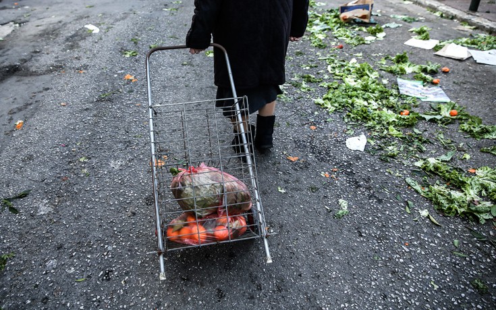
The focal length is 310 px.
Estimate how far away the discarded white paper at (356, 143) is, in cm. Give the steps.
Endpoints: (345, 142), (366, 142)
Real span ≈ 24.2 cm
Apparent span = 366 - 345 = 21 px
Depth = focal length · real span / apparent span = 310 · 24.2 / 21 = 357.2 cm
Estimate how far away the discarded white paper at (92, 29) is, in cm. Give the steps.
Endpoints: (85, 24), (98, 32)
Real span ≈ 31.7 cm
Apparent span = √((98 - 85)² + (32 - 24)²) = 15 px
Depth = focal length · real span / apparent span = 310 · 31.7 / 15 = 655.1 cm
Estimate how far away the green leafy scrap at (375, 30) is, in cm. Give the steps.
Endpoints: (367, 32), (383, 28)
Real span ≈ 34.3 cm
Apparent span = √((383 - 367)² + (32 - 28)²) = 16 px
Depth = focal length · real span / apparent span = 310 · 34.3 / 16 = 664.6 cm
